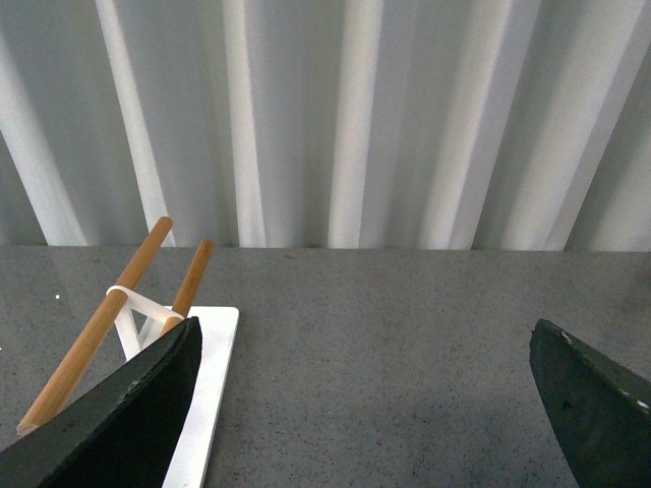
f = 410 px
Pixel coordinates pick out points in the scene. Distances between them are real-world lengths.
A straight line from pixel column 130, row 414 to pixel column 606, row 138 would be 27.6 in long.
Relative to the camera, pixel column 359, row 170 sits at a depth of 23.3 in.
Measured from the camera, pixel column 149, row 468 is 3.0 in away.
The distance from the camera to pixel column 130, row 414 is 2.7 in.
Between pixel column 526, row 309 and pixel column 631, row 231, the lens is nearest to pixel column 526, row 309.
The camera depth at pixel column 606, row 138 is 22.9 in.
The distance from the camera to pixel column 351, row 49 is 20.1 in.
